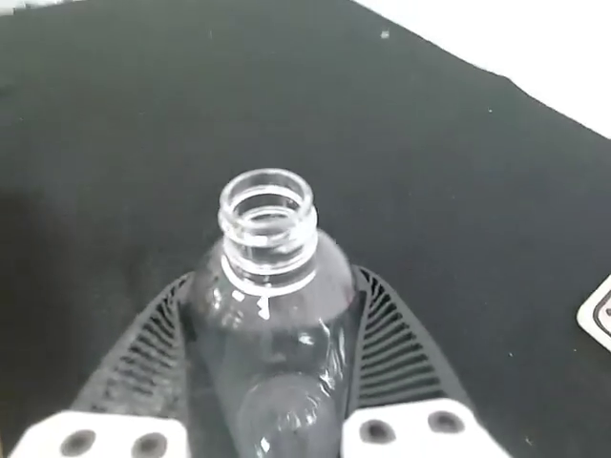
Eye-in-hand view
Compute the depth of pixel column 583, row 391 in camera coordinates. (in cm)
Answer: around 21 cm
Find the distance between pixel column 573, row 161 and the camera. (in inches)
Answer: around 13 in
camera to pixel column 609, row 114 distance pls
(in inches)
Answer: around 15 in
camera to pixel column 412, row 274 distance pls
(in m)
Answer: around 0.24 m
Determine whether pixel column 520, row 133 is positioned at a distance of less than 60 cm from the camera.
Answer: yes
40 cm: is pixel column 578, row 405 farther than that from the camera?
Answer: no
